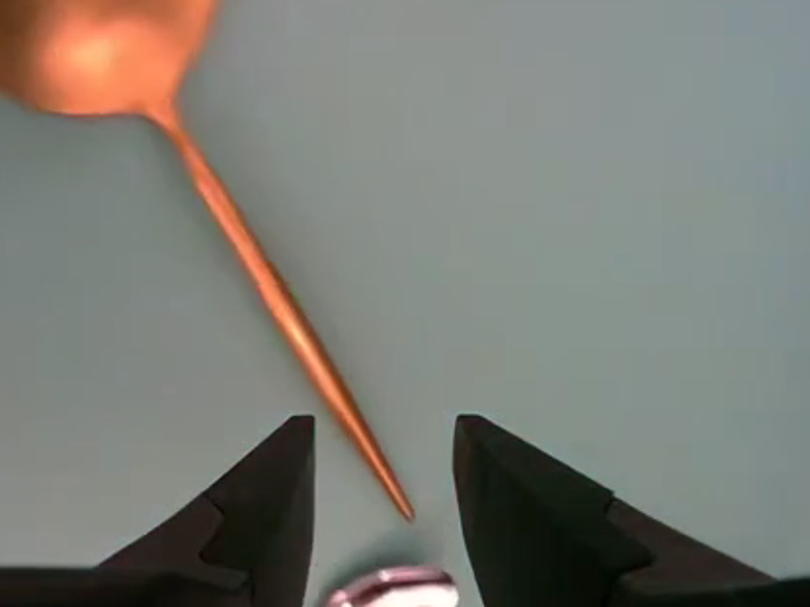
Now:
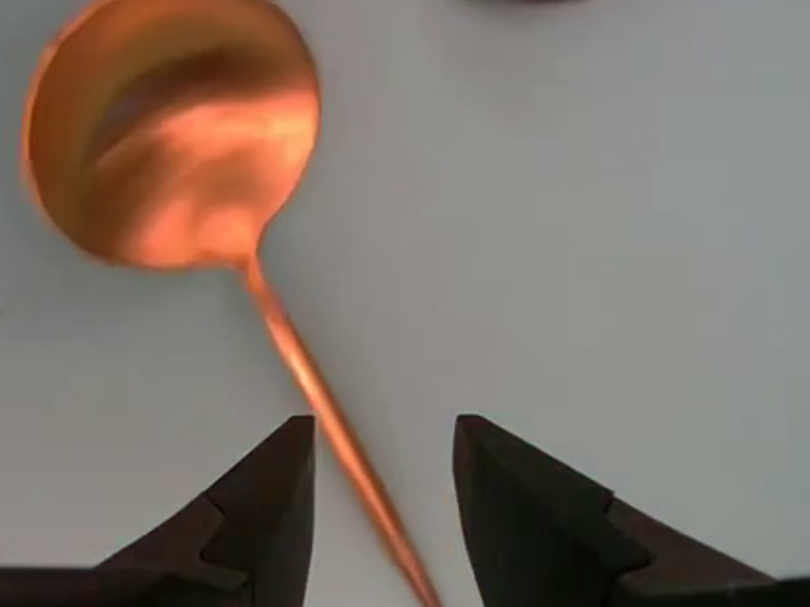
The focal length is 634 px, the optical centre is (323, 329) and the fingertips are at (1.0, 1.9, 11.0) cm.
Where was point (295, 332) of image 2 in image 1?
[230, 198]
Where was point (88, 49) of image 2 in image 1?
out of view
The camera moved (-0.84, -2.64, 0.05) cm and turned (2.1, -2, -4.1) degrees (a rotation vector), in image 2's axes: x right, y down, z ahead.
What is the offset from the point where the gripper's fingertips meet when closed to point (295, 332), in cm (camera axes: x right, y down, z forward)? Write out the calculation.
In image 1: (230, 198)
Lens distortion: small
With the camera's turn undone = (230, 198) rotated by (-2.1, 2, 4.1) degrees = (262, 217)
Parallax in y = 217 - 332 = -115 px
Pixels from centre = 217 - 329 = -112 px
Depth = (focal length * move down - pixels from centre * move ahead) / parallax = (634 * (-2.64) - (-112) * 0.05) / (-115) = (-1673.76 - (-5.6)) / (-115) = -1668.16 / (-115) = 14.5 cm
Right of the camera = (x - centre x) * depth / focal length = (295 - 323) * 14.5 / 634 = -0.6 cm
Down from the camera = (y - centre y) * depth / focal length = (332 - 329) * 14.5 / 634 = 0.1 cm
From the fingertips = (right, down, depth) - fingertips = (-0.6, 0.1, 14.5) - (1.0, 1.9, 11.0) = (-1.6, -1.8, 3.5) cm
Is that point where the fingertips would close? no
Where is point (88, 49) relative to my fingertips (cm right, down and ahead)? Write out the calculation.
In image 1: out of view, so can't triangulate
Estimated depth: about 9.6 cm
Right of the camera = (x - centre x) * depth / focal length = (88 - 323) * 9.6 / 634 = -3.6 cm
Down from the camera = (y - centre y) * depth / focal length = (49 - 329) * 9.6 / 634 = -4.2 cm
From the fingertips = (right, down, depth) - fingertips = (-3.6, -4.2, 9.6) - (1.0, 1.9, 11.0) = (-4.6, -6.1, -1.4) cm
Is that point where the fingertips would close? no
